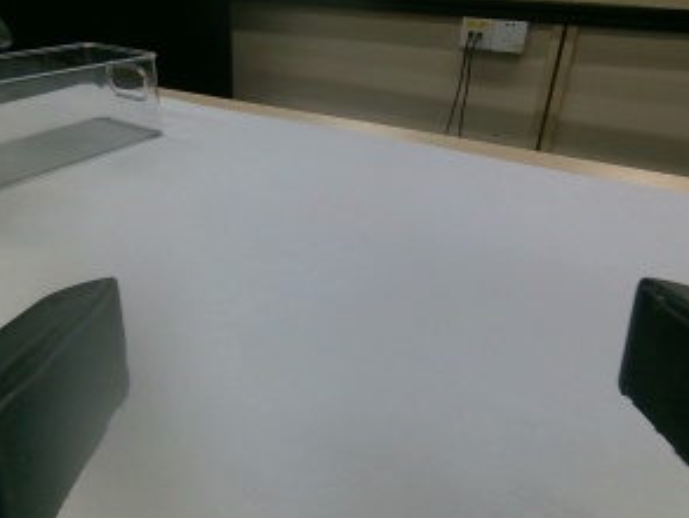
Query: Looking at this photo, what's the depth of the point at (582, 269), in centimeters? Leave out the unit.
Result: 28.8
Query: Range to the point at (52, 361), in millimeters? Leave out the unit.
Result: 67
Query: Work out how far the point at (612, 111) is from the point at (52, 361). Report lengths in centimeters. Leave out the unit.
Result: 159.4
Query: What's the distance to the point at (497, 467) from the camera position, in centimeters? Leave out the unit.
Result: 17.7
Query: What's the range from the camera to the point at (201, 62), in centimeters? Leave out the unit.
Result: 143.2
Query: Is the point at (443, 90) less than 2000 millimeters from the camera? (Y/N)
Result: Y.
